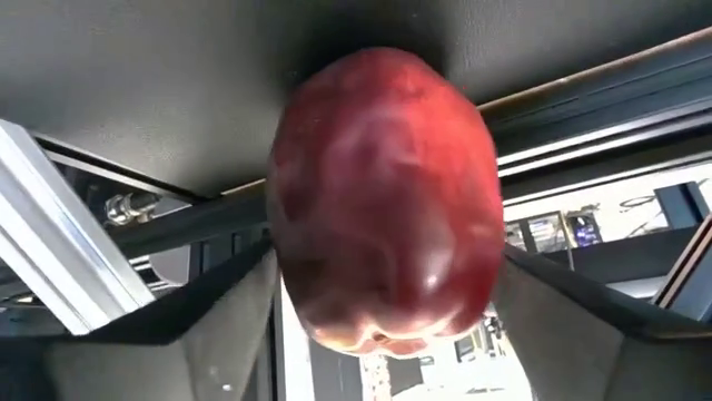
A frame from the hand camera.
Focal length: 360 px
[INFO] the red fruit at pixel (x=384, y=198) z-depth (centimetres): 8.0
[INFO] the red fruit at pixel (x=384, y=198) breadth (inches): 2.3
